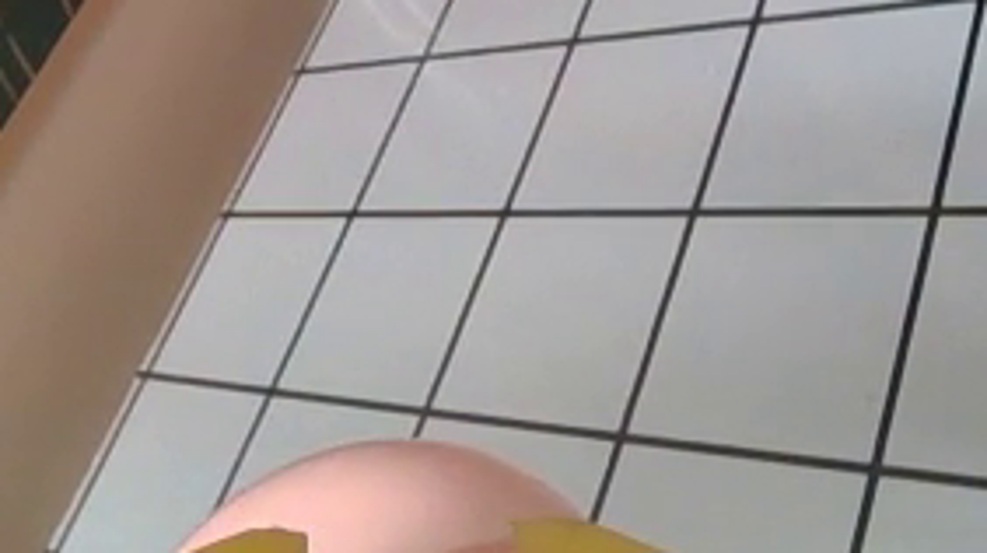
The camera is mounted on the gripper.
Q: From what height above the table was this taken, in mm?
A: About 414 mm.
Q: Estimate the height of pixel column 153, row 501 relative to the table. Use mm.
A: About 0 mm.
